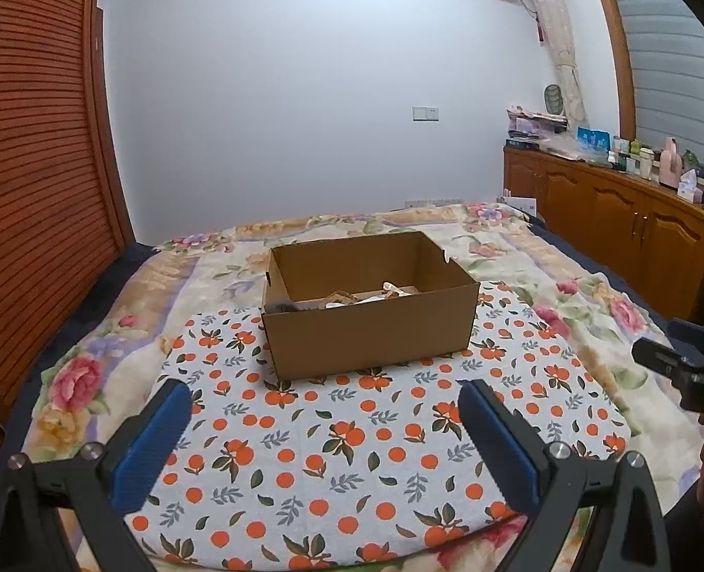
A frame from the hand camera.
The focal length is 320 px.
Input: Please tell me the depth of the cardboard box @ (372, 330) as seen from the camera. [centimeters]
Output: 43.4 centimeters
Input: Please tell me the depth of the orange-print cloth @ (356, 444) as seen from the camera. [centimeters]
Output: 35.5 centimeters
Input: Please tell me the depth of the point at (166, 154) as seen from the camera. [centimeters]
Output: 159.4 centimeters
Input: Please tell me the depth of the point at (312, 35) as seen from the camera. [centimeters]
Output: 143.7 centimeters
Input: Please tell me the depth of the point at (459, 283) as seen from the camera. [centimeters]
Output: 49.5 centimeters
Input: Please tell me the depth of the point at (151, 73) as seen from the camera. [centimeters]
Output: 131.4 centimeters
